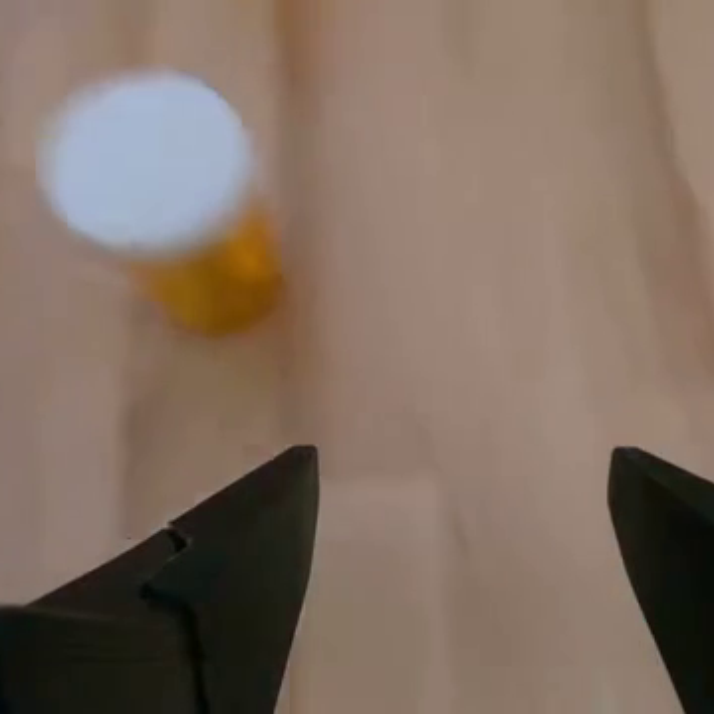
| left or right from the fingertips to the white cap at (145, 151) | Left |
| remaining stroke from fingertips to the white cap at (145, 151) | 47 millimeters |
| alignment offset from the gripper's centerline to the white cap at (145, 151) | 67 millimeters to the left, then 50 millimeters up |
